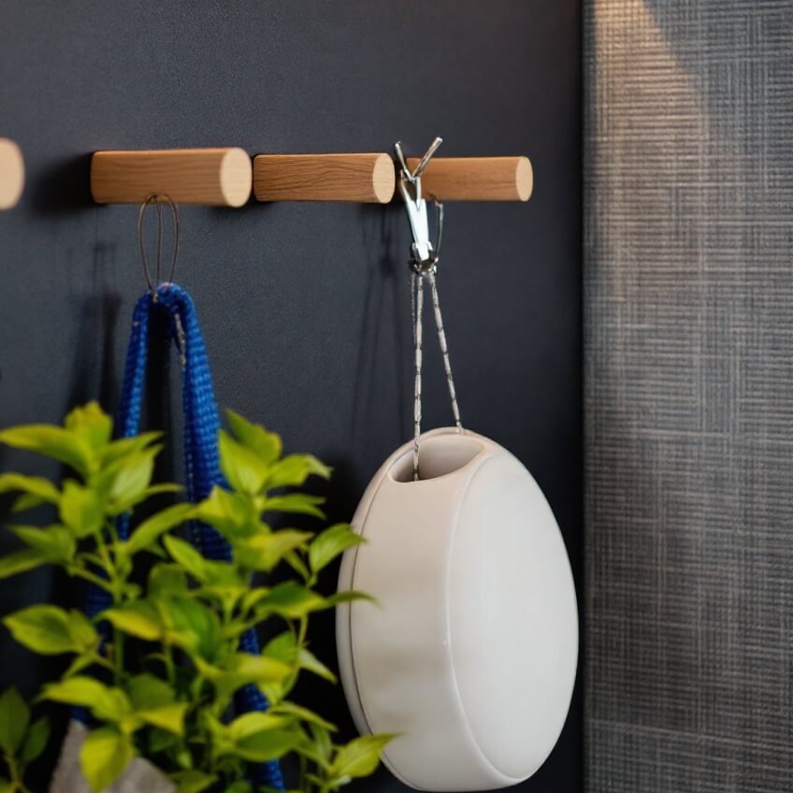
How far is the blue lanyard loop from where the picture was taken, in cm? A rough figure will do. 100 cm
Which is physically bigger? the white ceramic hanging vase or the blue lanyard loop The blue lanyard loop
Set the gripper width for the blue lanyard loop: how wide is it, in cm? A rough figure will do. 4 cm
